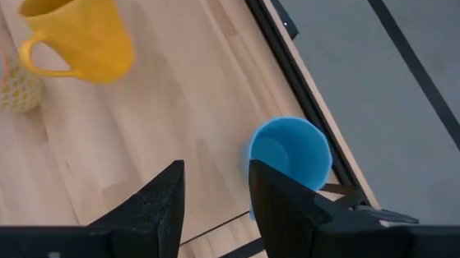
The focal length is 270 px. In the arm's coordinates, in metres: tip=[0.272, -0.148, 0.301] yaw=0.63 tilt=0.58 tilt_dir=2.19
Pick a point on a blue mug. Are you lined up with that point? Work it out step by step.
Blue mug: pixel (287, 150)
Where the gripper would land: (201, 180)
Gap right in the picture ≈ 0.115 m
Gap up in the picture ≈ 0.037 m
Picture right, in the arm's axes = (cos(yaw), sin(yaw)) = (cos(0.63), sin(0.63)) = (0.808, 0.589)
Picture up, in the arm's axes = (-sin(yaw), cos(yaw)) = (-0.589, 0.808)
Move = gap right · picture right + gap up · picture up = 0.115 · (0.808, 0.589) + 0.037 · (-0.589, 0.808) = (0.071, 0.098) m
Goal = tip + move = (0.272, -0.148) + (0.071, 0.098) = (0.343, -0.050) m
Length of the move = √(0.071² + 0.098²) = 0.121 m
Lined up (within 0.02 m)? 0.121 ≥ 0.02, so no
